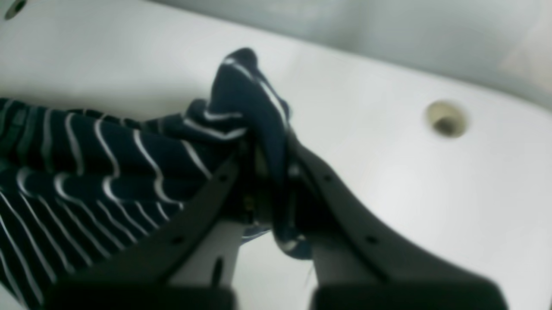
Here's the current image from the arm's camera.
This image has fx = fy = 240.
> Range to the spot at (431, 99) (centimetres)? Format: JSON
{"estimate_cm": 38.5}
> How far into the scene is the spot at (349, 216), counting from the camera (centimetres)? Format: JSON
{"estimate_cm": 6.6}
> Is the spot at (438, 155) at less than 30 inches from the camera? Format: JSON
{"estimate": true}
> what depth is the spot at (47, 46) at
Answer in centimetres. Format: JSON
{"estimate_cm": 40.1}
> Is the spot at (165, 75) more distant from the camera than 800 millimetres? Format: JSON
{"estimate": false}
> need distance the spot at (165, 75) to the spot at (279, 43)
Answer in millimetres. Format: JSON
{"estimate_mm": 201}
